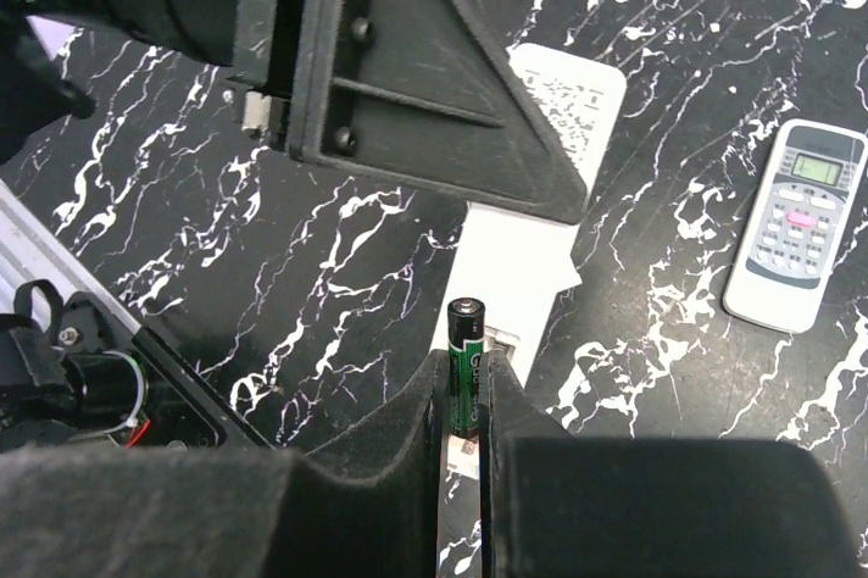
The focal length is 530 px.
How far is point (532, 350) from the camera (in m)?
0.178
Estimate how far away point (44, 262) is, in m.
0.479
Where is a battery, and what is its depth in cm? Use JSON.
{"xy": [465, 310], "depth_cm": 14.0}
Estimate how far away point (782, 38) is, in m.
0.361
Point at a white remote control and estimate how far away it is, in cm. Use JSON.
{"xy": [821, 151], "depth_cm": 33.2}
